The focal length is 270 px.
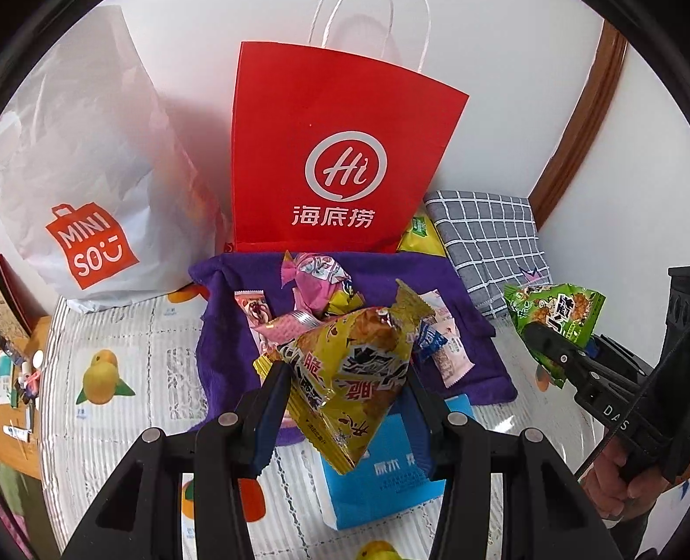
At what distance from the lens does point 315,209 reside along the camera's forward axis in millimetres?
289

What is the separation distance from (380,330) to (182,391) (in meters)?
0.233

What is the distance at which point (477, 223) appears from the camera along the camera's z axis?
443 mm

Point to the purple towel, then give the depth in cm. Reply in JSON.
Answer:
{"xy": [224, 345], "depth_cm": 23.2}

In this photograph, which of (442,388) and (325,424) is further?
(442,388)

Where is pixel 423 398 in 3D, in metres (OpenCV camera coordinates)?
(0.027, 0.040, 0.083)

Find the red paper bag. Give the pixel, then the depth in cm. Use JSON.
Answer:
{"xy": [338, 140], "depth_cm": 22.7}

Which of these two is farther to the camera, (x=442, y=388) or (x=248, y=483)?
(x=442, y=388)

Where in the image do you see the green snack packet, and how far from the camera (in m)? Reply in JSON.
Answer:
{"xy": [561, 310], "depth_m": 0.142}

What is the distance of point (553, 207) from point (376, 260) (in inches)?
22.14

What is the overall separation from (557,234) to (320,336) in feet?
2.409

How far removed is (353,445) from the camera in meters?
0.097

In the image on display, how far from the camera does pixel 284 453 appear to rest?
0.669 ft

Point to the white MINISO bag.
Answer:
(84, 169)

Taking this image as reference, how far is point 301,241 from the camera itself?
32.1 cm

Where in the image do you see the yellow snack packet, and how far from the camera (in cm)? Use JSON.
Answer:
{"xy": [346, 371], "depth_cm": 8.8}

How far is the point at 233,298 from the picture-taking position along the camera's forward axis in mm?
282

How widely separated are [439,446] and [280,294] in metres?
0.276

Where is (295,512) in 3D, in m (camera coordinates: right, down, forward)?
(-0.043, 0.203, 0.168)

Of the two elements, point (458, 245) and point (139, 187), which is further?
point (458, 245)

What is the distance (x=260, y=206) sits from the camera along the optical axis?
0.264m

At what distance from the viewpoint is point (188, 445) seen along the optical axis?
6.0 centimetres
